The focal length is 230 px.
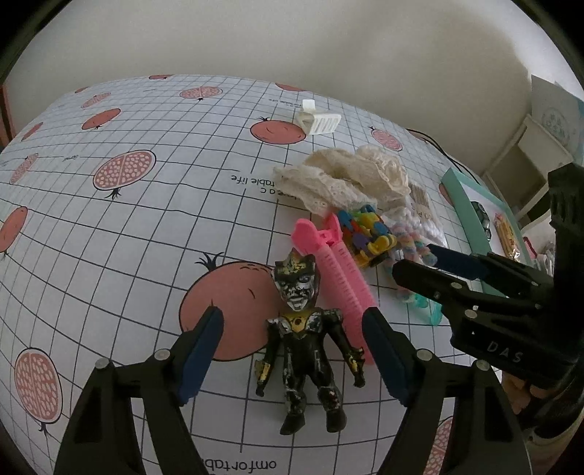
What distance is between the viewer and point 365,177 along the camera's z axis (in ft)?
0.524

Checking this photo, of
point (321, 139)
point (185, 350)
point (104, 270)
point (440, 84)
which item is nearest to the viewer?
point (185, 350)

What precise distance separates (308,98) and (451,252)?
13.85 inches

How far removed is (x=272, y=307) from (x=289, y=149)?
17.4cm

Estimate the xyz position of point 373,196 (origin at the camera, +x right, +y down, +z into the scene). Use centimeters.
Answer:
(6.5, -4.2, 16.6)

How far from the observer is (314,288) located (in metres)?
0.119

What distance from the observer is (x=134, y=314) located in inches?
4.39

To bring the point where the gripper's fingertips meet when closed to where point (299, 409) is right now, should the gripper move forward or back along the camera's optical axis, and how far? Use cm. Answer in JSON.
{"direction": "back", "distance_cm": 3.6}

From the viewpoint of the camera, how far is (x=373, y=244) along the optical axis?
0.472 feet

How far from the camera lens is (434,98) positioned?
1.204 feet

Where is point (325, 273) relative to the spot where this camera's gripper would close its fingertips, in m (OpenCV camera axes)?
(0.022, -0.020, 0.008)

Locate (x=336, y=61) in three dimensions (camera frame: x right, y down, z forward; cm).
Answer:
(9.9, -40.5, 35.1)

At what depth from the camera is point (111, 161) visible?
168 mm

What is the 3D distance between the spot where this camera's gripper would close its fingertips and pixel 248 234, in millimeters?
63

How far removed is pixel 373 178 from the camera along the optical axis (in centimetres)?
15.8

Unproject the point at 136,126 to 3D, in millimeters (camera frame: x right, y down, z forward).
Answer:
(-199, -158, 205)

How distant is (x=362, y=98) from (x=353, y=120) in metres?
0.163

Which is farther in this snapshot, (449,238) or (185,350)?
(449,238)

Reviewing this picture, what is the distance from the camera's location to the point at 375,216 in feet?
0.487

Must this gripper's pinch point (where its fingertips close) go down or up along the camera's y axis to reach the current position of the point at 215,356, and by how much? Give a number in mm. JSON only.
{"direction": "down", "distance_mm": 26}

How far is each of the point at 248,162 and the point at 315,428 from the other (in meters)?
0.222

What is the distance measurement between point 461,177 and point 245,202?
0.367 metres

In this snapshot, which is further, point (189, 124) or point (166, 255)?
point (189, 124)

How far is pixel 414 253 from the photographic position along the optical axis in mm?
148

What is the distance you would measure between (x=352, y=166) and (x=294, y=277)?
102 mm

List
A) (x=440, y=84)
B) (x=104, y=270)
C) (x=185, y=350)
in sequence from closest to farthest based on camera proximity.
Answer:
(x=185, y=350)
(x=104, y=270)
(x=440, y=84)

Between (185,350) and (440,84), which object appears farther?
(440,84)
